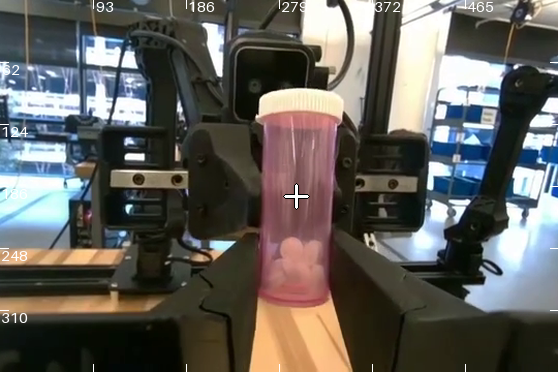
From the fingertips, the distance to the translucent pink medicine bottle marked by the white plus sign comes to 21 millimeters.
